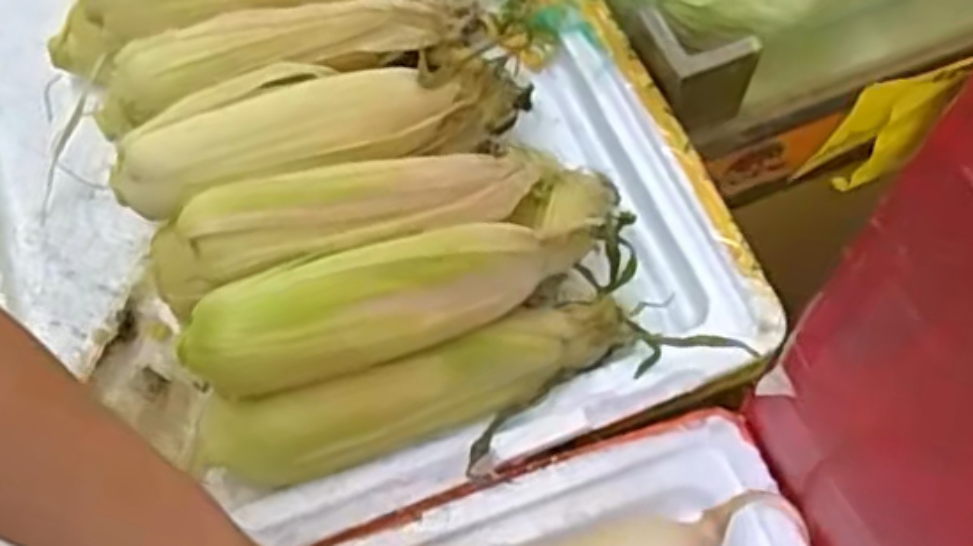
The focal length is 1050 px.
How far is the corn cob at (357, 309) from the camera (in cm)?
55.5
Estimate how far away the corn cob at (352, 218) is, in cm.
58.6
